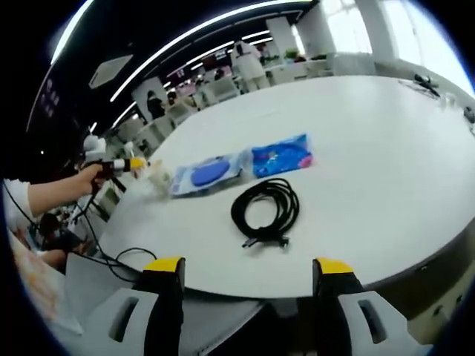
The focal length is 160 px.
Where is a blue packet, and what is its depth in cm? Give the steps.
Pixel: (289, 155)
Edges: (252, 164), (308, 149)
Size in the image = sqrt((308 - 252)**2 + (164 - 149)**2) = 58 px
True size ~ 12.3 cm
Depth = focal length * true size / size in the image = 160 * 12.3 / 58 = 33.9 cm
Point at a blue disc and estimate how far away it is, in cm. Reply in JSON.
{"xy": [205, 174], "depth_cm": 37.8}
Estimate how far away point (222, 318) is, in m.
0.147
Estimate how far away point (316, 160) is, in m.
0.292
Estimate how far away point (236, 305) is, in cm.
16.0
